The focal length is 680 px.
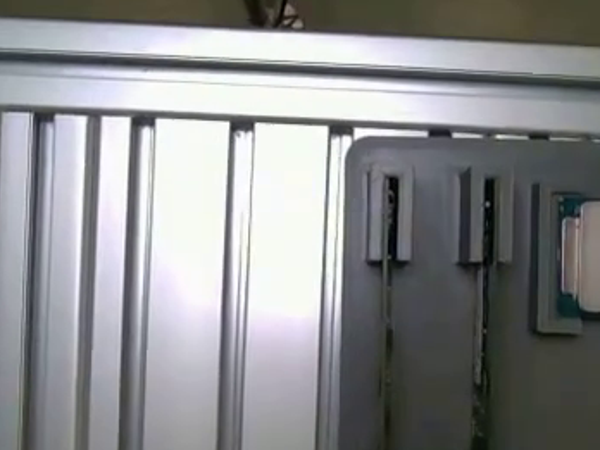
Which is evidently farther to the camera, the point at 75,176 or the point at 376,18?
the point at 376,18

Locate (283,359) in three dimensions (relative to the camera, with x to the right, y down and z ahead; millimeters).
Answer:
(-6, 53, 266)

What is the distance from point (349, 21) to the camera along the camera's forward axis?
3.793ft

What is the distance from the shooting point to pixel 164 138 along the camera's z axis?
27.7 cm

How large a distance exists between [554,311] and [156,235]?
15.6cm

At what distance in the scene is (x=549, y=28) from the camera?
3.758ft

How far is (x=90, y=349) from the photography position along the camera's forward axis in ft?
0.886

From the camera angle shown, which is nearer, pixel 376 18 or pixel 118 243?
pixel 118 243

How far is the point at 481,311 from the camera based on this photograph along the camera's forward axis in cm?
24.2

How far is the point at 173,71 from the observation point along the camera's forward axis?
285 mm

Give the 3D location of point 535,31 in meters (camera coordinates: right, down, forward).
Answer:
(0.392, -0.319, 1.146)

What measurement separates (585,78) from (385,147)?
0.086m

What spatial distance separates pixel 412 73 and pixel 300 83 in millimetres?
45

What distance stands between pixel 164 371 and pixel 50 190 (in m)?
0.086

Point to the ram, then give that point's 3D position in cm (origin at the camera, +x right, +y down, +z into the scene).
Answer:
(388, 356), at (3.4, 5.0, 25.3)

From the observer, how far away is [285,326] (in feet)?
0.877

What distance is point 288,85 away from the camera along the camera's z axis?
279mm
